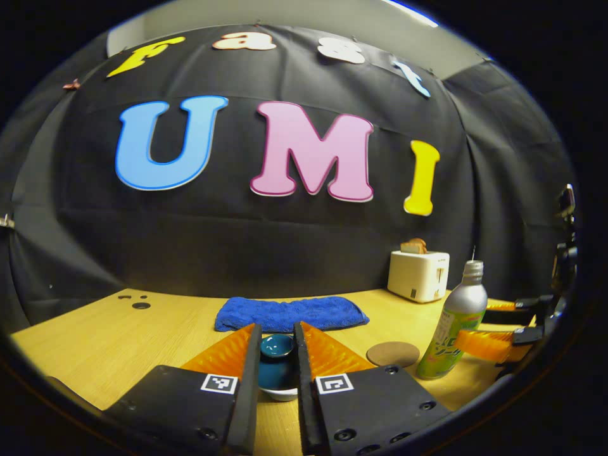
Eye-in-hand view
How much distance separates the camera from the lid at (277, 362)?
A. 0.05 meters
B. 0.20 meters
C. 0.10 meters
C
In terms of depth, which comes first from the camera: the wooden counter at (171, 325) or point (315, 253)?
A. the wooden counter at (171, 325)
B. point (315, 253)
A
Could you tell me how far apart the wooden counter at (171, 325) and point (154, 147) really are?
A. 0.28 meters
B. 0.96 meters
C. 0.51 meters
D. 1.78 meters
C
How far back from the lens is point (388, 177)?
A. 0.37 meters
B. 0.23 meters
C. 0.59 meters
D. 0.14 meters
C
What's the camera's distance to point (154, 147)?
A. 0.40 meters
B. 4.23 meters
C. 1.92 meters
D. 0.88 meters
A
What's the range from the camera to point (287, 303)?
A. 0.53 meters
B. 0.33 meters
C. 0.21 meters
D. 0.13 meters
A
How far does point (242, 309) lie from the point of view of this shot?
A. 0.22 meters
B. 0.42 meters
B
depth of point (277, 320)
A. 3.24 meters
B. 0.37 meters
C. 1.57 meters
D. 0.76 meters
B
